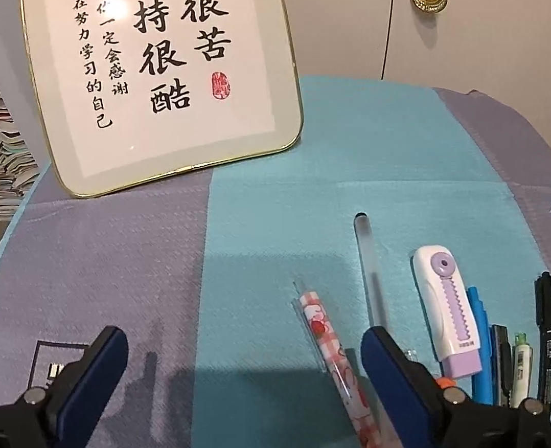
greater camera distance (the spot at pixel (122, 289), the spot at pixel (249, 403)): spot at pixel (122, 289)
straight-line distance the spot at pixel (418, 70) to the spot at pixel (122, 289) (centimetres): 58.1
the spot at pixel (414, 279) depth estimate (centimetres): 16.9
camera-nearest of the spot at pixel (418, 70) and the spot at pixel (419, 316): spot at pixel (419, 316)
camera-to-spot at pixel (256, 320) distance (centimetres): 15.4
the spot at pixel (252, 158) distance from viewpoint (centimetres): 23.3
